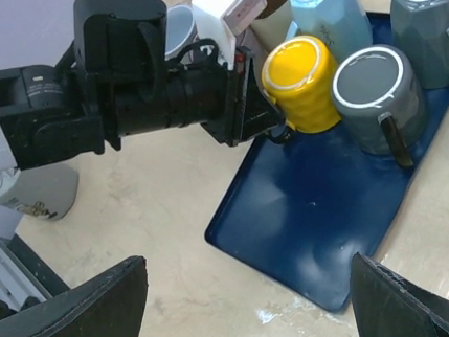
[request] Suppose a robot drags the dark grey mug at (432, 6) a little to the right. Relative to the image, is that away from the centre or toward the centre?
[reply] Away from the centre
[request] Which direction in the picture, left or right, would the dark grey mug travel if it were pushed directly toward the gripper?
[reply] Left
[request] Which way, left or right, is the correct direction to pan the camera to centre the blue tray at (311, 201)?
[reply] Right
